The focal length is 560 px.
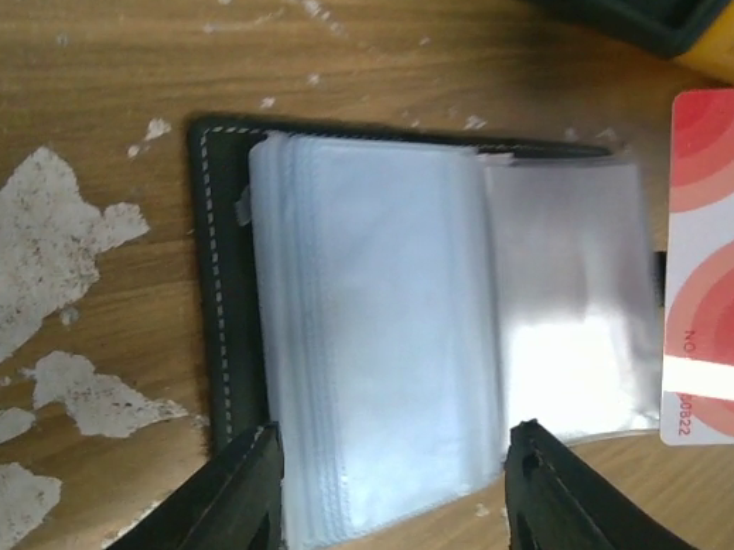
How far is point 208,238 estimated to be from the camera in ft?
0.411

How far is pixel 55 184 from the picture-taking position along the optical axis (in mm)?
112

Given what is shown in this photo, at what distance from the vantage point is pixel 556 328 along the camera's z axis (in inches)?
6.91

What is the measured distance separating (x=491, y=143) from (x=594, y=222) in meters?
0.044

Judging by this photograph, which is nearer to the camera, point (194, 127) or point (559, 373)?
point (194, 127)

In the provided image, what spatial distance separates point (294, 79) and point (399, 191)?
0.039m

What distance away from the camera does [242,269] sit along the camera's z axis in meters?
0.127

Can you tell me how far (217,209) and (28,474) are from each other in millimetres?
64

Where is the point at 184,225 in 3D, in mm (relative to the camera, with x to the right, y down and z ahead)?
(-41, -11, 125)

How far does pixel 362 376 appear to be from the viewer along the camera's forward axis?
0.136 meters

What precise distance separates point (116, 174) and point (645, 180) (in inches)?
7.99

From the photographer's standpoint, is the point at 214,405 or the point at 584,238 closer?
the point at 214,405

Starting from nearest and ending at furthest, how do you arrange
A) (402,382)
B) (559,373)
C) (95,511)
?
(95,511)
(402,382)
(559,373)

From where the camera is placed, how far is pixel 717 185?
4.82 inches

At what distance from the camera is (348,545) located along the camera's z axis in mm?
146

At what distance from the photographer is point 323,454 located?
0.130 metres

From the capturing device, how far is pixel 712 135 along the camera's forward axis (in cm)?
12.0

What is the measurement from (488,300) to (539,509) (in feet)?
0.297

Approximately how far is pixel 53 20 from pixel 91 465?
0.296 ft

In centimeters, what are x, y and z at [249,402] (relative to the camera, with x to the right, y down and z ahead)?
(-2.7, 2.9, 12.9)

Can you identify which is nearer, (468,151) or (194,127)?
(194,127)

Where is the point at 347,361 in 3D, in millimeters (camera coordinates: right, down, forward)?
(-5, 21, 134)

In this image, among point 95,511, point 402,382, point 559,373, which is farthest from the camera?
point 559,373
